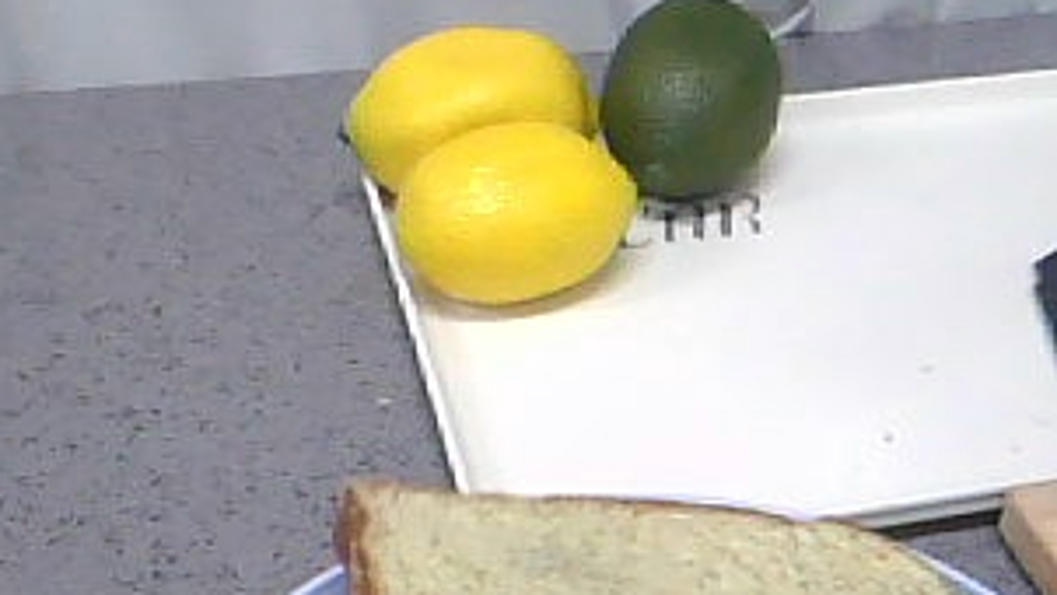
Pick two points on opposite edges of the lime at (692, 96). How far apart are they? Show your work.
Actual size ≈ 6.3 cm
Opposite edges: (603, 96), (778, 96)
Size in the image = 778 − 603 = 175 px
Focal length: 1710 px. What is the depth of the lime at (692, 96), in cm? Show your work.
Depth = focal length × actual size / size in the image = 1710 × 6.3 / 175 = 61.6 cm
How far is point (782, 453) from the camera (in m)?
0.52
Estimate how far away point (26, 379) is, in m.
0.54
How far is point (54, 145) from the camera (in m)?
0.67
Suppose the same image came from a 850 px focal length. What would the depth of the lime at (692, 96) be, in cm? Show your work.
Depth = focal length × actual size / size in the image = 850 × 6.3 / 175 = 30.6 cm
